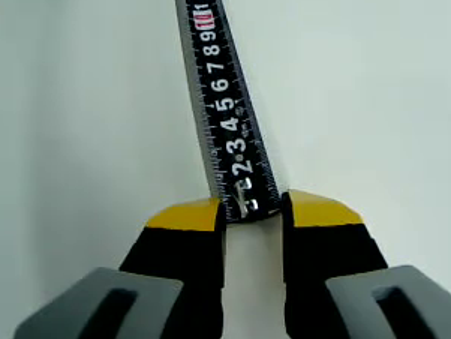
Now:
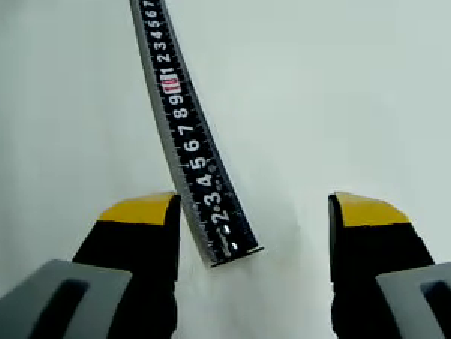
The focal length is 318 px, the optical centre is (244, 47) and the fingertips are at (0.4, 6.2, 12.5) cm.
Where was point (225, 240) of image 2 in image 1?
[244, 194]
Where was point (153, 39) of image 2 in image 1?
out of view
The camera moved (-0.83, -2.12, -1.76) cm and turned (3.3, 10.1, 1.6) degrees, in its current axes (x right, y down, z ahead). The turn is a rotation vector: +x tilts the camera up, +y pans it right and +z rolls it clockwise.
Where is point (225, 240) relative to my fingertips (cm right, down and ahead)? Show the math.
Match in image 1: (244, 194)
Lens distortion: too large to triangulate
Depth ≈ 12.5 cm
Right of the camera ≈ -0.9 cm
Down from the camera ≈ 8.7 cm
From the fingertips = (right, down, depth) - fingertips = (-0.9, 8.7, 12.5) - (0.4, 6.2, 12.5) = (-1.3, 2.5, 0.0) cm
Between the fingers? no
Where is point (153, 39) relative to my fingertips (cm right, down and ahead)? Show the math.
Match in image 1: out of view, so can't triangulate
Depth ≈ 19.7 cm
Right of the camera ≈ -5.8 cm
Down from the camera ≈ -0.5 cm
From the fingertips = (right, down, depth) - fingertips = (-5.8, -0.5, 19.7) - (0.4, 6.2, 12.5) = (-6.2, -6.7, 7.2) cm
Between the fingers? no
